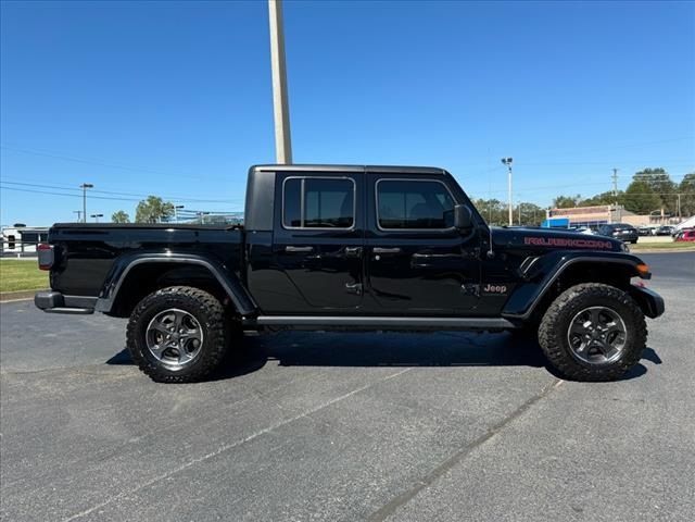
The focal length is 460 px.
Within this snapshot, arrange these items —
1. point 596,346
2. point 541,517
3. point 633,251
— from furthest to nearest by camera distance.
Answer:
point 633,251, point 596,346, point 541,517

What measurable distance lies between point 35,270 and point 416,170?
16.1m

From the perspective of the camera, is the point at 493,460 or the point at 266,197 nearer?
the point at 493,460

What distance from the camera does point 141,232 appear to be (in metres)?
4.32

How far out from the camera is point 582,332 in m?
4.16

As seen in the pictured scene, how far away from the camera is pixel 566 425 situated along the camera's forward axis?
3211mm

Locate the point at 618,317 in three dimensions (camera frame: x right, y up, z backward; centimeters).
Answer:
(241, -50, -411)

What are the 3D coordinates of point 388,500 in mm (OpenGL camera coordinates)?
(210, -1238, -2385)

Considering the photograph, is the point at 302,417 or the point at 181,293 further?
the point at 181,293

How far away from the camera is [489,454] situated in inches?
112

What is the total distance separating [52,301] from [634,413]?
505 cm

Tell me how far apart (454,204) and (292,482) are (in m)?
2.81

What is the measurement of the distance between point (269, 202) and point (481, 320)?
226 cm

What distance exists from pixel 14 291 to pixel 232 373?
8223 millimetres

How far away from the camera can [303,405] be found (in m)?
3.70

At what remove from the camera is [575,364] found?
405 centimetres

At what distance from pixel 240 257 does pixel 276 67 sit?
6.73 metres

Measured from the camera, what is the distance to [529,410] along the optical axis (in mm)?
3486

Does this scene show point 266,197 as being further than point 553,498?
Yes

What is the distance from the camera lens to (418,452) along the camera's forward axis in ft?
9.44

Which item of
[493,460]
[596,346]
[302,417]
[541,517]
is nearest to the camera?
[541,517]

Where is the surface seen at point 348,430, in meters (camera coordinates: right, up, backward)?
(0.00, -1.18, -3.23)

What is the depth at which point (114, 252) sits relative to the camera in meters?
4.34
